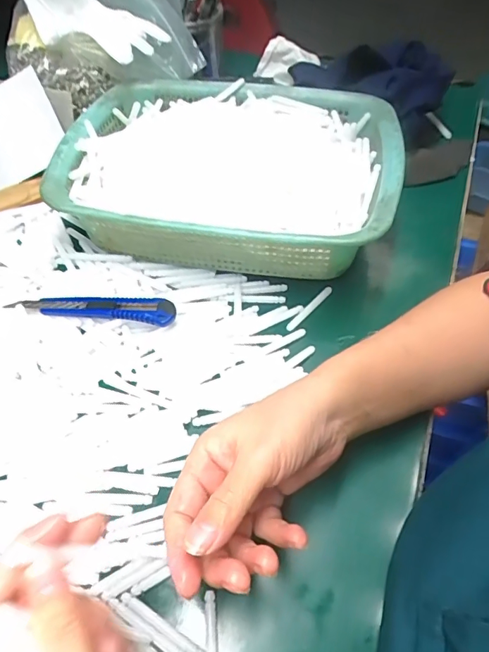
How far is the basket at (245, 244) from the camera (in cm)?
45.0
